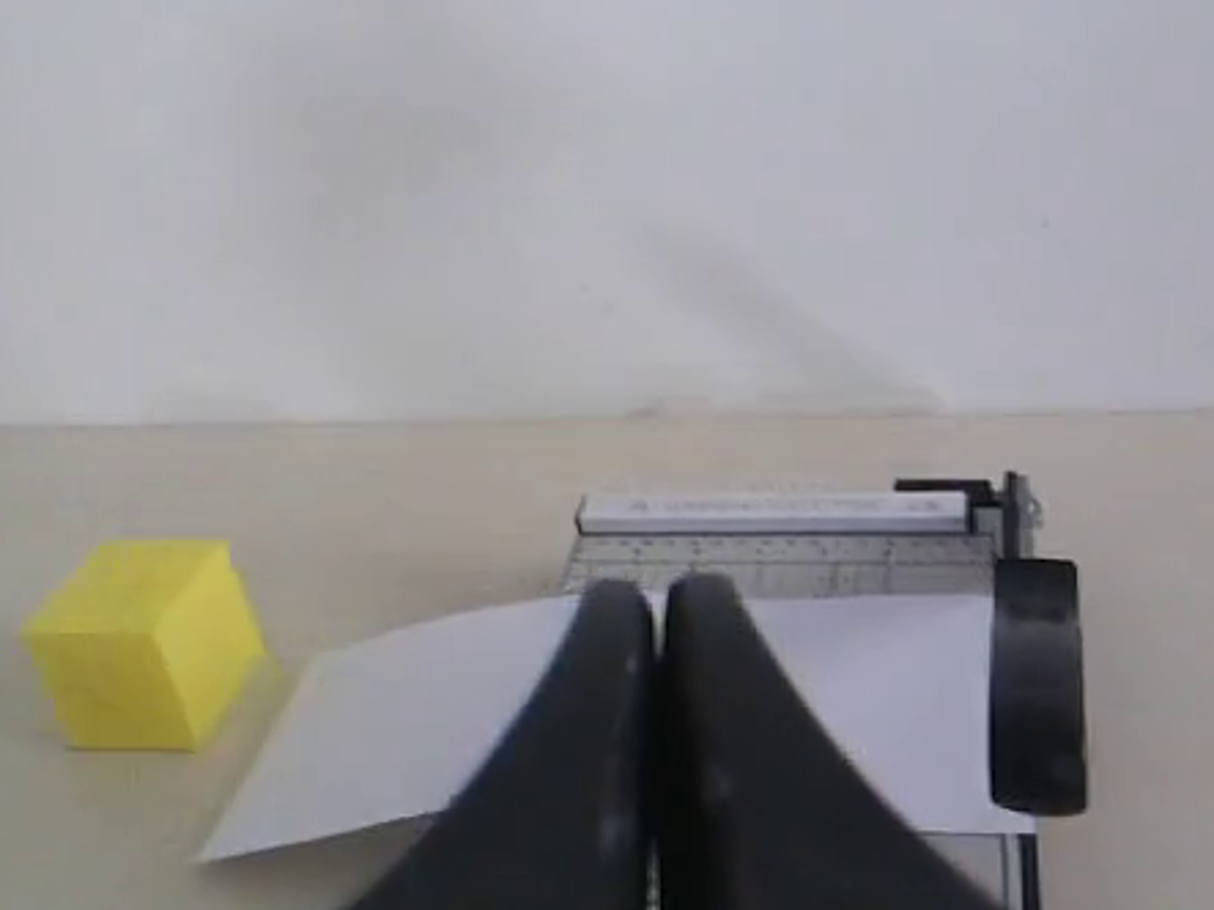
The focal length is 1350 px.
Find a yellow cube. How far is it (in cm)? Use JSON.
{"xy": [149, 645], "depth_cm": 52.8}
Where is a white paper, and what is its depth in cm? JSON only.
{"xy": [398, 714], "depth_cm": 49.6}
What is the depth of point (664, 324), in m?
0.704
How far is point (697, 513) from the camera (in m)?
0.569
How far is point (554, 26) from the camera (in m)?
0.641
